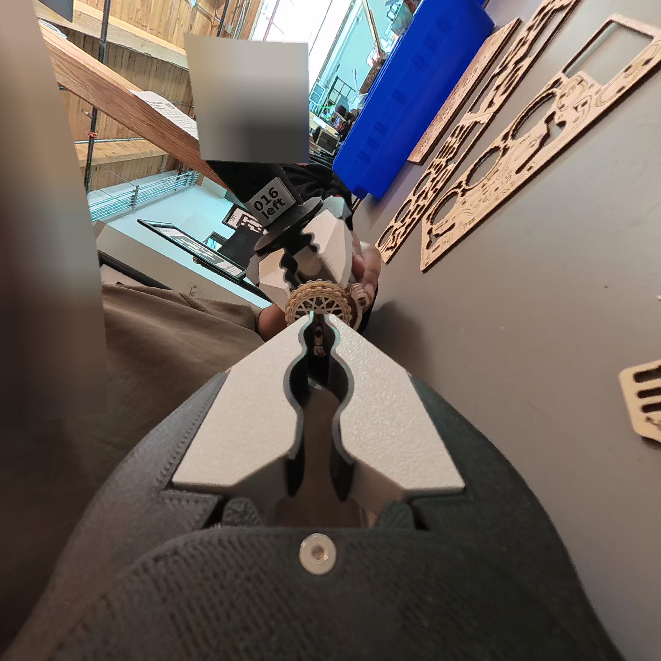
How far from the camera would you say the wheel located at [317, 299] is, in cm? The depth is 15.7 cm.
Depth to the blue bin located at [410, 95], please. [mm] The depth is 489 mm.
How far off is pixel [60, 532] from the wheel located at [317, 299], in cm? Just about 19.1 cm.
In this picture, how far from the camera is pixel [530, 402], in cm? 12.5 cm from the camera.
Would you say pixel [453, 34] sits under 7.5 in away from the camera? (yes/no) no
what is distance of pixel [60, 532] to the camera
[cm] Somewhere near 16.0 cm.
